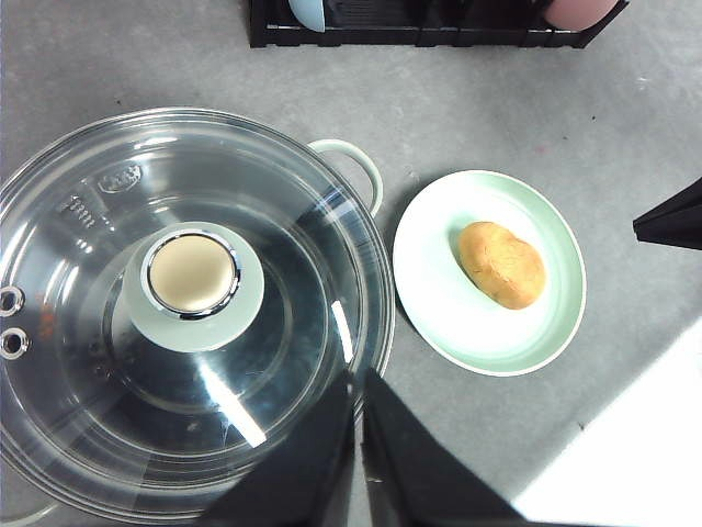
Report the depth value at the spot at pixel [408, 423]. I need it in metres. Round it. ~0.10 m.
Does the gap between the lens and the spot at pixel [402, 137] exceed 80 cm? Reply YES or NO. NO.
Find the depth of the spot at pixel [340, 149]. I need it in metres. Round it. ~0.37 m.
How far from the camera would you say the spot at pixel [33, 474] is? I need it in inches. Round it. ~10 in.
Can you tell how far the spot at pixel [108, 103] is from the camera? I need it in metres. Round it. ~0.46 m.
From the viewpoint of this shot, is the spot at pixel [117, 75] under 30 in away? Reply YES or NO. YES.
